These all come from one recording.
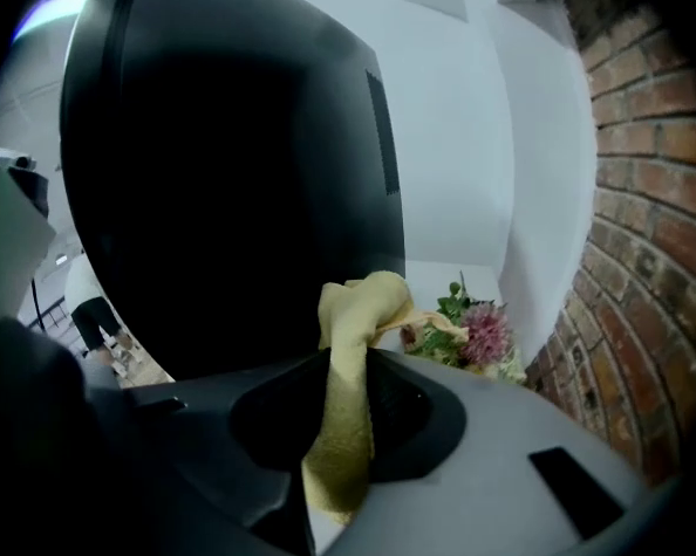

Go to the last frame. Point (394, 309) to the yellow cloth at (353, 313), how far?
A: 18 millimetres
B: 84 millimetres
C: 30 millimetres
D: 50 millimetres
C: 30 millimetres
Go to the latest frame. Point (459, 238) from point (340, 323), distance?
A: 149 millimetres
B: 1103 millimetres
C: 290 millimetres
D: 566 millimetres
D: 566 millimetres
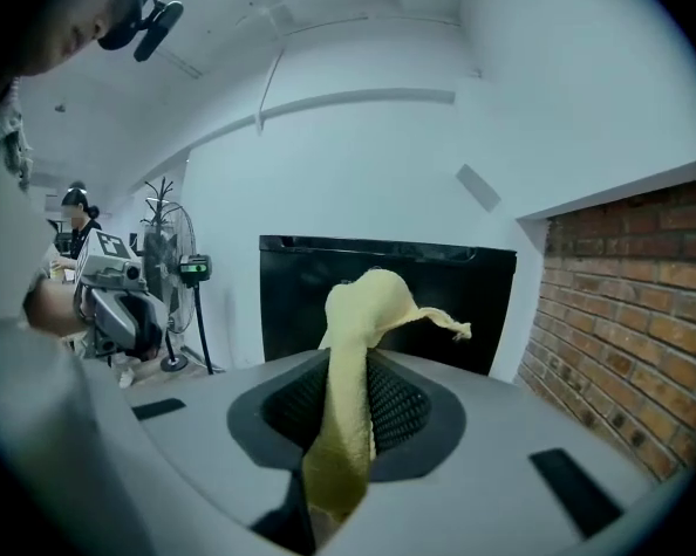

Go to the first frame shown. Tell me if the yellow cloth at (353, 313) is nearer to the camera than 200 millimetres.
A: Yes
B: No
A: Yes
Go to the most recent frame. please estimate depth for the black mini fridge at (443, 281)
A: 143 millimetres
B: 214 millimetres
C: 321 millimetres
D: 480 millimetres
B: 214 millimetres
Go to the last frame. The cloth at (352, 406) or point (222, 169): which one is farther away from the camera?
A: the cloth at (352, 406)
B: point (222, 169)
B: point (222, 169)
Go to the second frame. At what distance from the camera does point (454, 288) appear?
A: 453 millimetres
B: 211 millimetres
B: 211 millimetres
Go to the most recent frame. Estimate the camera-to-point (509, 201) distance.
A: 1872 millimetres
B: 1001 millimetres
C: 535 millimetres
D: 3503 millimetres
C: 535 millimetres
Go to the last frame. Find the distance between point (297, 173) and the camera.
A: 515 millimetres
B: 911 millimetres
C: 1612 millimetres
B: 911 millimetres
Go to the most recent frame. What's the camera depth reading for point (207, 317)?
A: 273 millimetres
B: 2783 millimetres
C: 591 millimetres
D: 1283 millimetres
D: 1283 millimetres
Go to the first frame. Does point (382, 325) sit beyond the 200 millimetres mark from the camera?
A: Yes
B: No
B: No
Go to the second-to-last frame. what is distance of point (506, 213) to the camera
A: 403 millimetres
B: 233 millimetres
A: 403 millimetres
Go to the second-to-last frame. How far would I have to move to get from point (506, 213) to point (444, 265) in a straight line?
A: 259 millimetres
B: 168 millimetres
A: 259 millimetres
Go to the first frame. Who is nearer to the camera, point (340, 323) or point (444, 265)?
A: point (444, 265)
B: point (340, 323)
B: point (340, 323)
